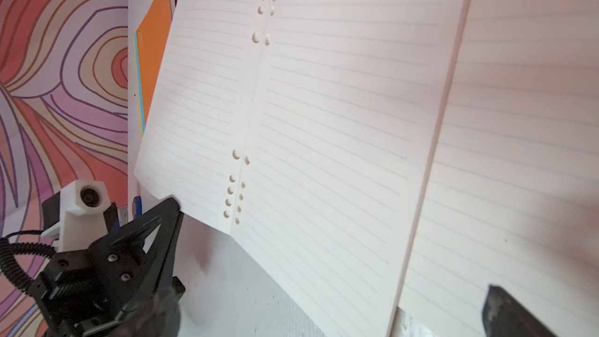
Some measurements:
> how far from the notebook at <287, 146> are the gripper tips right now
5.3 inches
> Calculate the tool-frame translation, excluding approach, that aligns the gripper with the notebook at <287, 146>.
left: 1.4 inches, then down: 0.8 inches
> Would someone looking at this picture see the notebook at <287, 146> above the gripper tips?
yes
